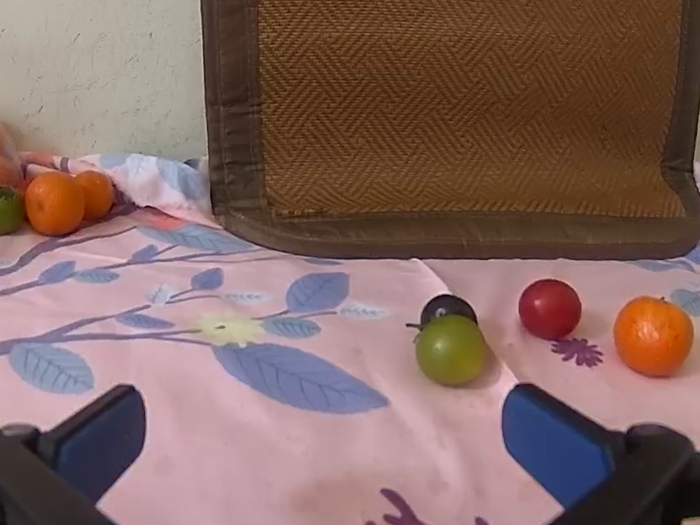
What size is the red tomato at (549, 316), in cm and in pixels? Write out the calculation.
Physical size: about 2.9 cm
Edge pixels: (549, 278), (549, 341)
Size in pixels = 341 - 278 = 63 px
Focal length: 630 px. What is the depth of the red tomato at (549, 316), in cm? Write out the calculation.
Distance from the camera = focal length * physical size / size in pixels = 630 * 2.9 / 63 = 29.0 cm
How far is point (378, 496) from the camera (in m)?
0.18
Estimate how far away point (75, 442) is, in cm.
9.9
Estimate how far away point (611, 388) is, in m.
0.25
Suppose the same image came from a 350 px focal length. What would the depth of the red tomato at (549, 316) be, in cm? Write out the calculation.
Distance from the camera = focal length * physical size / size in pixels = 350 * 2.9 / 63 = 16.1 cm
